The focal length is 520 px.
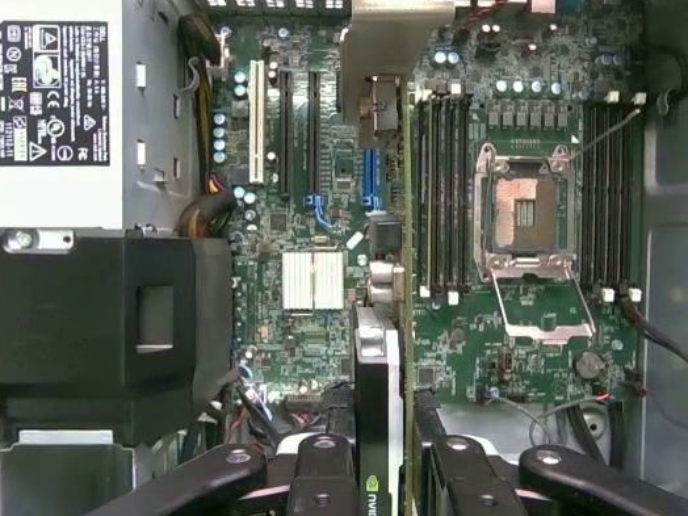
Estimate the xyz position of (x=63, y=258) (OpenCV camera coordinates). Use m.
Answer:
(-0.126, 0.000, 0.233)

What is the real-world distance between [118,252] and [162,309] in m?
0.036

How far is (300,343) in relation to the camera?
15.12 inches

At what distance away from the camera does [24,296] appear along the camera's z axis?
9.16 inches

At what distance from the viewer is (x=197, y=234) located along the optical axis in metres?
0.311

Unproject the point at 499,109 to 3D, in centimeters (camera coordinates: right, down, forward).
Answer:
(11.6, -11.1, 38.1)

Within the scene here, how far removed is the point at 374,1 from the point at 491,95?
29.8cm

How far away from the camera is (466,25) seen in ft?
1.209

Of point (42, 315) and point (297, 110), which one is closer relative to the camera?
point (42, 315)

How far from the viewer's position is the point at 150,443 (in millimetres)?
262

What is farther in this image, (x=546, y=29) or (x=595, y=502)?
(x=546, y=29)

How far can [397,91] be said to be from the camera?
0.450ft

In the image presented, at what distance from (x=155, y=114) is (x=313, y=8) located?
0.151m

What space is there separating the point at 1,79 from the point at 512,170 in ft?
1.042

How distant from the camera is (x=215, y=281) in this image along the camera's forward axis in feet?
1.018

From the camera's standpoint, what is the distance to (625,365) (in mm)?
393

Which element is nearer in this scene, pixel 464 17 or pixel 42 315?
pixel 42 315

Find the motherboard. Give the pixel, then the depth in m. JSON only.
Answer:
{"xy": [470, 349], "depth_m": 0.389}

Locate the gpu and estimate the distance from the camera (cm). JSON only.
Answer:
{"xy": [378, 415], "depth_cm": 12.9}
